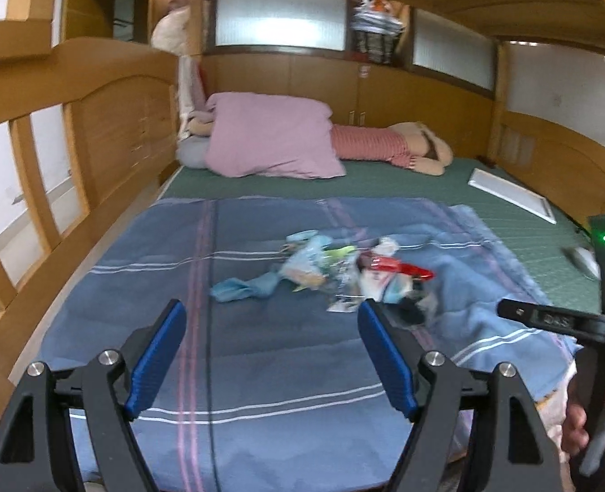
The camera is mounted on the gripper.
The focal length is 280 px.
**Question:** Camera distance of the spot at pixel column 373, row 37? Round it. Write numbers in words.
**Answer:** one hundred twenty-eight centimetres

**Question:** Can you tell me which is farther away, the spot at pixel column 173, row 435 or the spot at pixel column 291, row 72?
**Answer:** the spot at pixel column 291, row 72

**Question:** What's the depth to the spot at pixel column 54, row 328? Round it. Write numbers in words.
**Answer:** thirty centimetres

